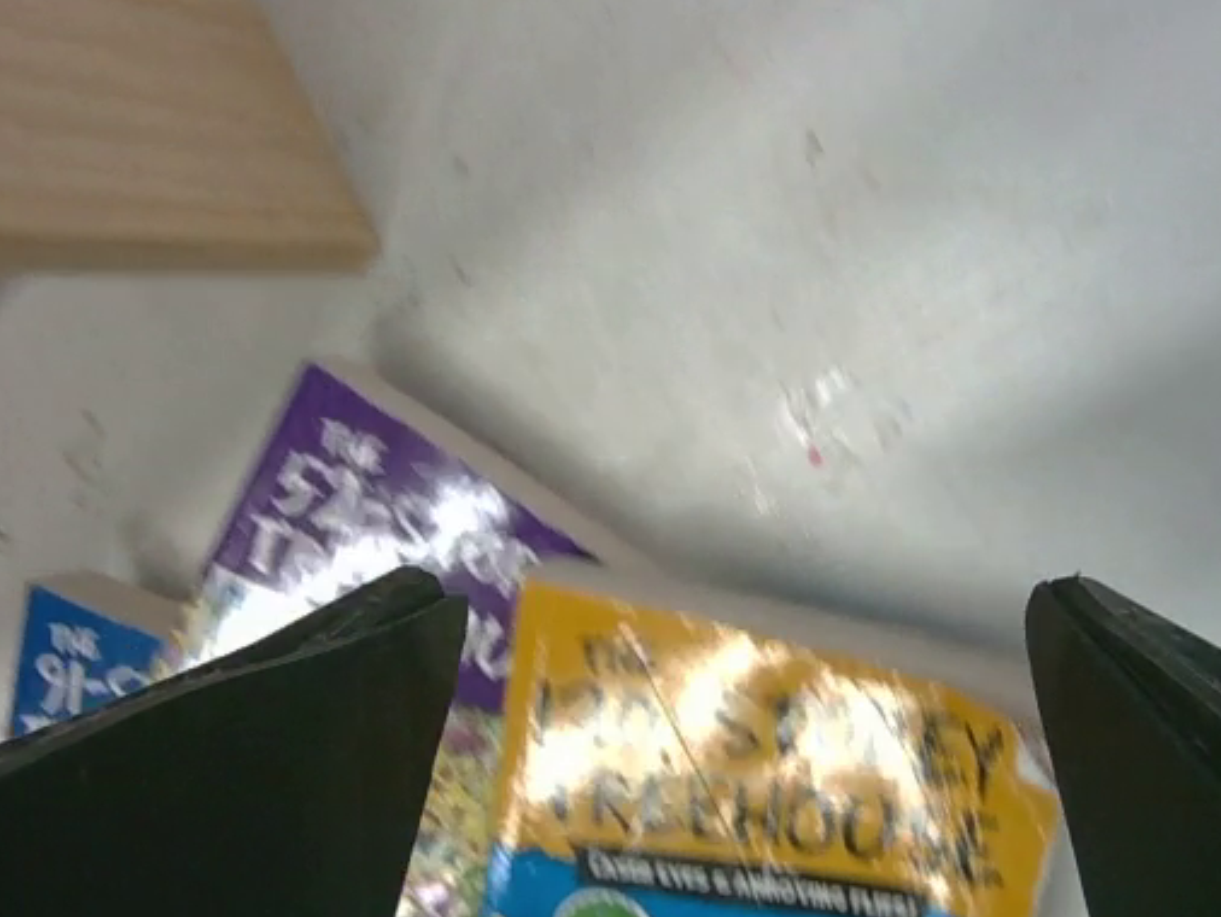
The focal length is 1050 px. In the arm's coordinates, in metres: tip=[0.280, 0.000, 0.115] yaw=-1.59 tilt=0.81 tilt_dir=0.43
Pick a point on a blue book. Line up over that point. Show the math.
Blue book: pixel (95, 631)
Spot straight below the gripper: (942, 461)
Gap right in the picture ≈ -0.267 m
Gap up in the picture ≈ -0.068 m
Picture right, in the arm's axes = (cos(yaw), sin(yaw)) = (cos(-1.59), sin(-1.59)) = (-0.019, -1.000)
Picture up, in the arm's axes = (-sin(yaw), cos(yaw)) = (1.000, -0.019)
Move = gap right · picture right + gap up · picture up = -0.267 · (-0.019, -1.000) + (-0.068) · (1.000, -0.019) = (-0.063, 0.268) m
Goal = tip + move = (0.280, 0.000) + (-0.063, 0.268) = (0.217, 0.268) m
Distance to move = √((-0.063)² + 0.268²) = 0.275 m
Lined up before moving (within 0.02 m)? 0.275 ≥ 0.02, so no
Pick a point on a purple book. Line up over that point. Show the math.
Purple book: pixel (380, 493)
Spot straight below the gripper: (942, 461)
Gap right in the picture ≈ -0.146 m
Gap up in the picture ≈ -0.014 m
Picture right, in the arm's axes = (cos(yaw), sin(yaw)) = (cos(-1.59), sin(-1.59)) = (-0.019, -1.000)
Picture up, in the arm's axes = (-sin(yaw), cos(yaw)) = (1.000, -0.019)
Move = gap right · picture right + gap up · picture up = -0.146 · (-0.019, -1.000) + (-0.014) · (1.000, -0.019) = (-0.011, 0.146) m
Goal = tip + move = (0.280, 0.000) + (-0.011, 0.146) = (0.269, 0.146) m
Distance to move = √((-0.011)² + 0.146²) = 0.146 m
Lined up before moving (within 0.02 m)? 0.146 ≥ 0.02, so no
